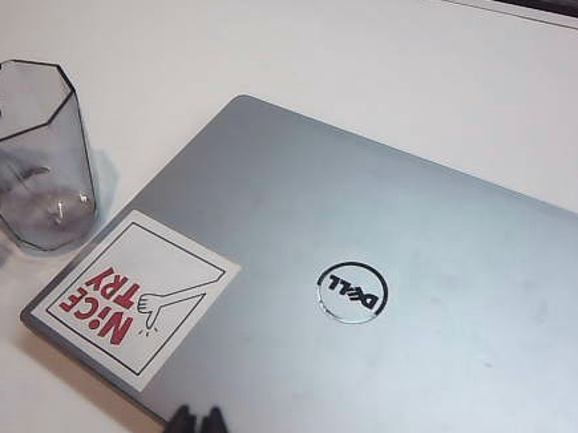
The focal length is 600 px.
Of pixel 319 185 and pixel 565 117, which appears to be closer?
pixel 319 185

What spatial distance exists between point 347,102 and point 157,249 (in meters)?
0.20

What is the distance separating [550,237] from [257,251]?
0.560 feet

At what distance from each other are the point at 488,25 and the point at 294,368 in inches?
14.05

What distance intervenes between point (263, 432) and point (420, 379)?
8.3cm

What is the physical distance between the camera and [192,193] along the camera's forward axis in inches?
15.83

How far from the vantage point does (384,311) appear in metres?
0.34

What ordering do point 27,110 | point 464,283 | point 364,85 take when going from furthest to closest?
point 364,85
point 27,110
point 464,283

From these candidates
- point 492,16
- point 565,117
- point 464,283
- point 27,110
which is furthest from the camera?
point 492,16

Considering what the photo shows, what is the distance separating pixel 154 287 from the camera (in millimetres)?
358

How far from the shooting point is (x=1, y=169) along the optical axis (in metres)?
0.33

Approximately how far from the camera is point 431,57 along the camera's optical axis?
502 mm

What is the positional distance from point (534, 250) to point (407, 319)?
8.7 centimetres

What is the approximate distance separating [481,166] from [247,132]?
16.5 cm

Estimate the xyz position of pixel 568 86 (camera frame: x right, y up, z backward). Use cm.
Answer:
(21.0, 9.8, -46.7)

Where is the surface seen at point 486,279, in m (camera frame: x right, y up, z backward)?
(0.110, -0.035, -0.345)

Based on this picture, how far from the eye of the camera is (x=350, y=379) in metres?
0.31

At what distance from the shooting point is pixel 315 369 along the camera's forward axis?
31.9 cm

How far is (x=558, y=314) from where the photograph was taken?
0.33m

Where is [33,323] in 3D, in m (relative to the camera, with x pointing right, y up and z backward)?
(-0.150, -0.063, -0.351)

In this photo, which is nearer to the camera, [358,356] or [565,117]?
[358,356]

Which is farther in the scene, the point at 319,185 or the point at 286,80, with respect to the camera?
the point at 286,80

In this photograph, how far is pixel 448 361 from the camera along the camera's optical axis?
317 millimetres
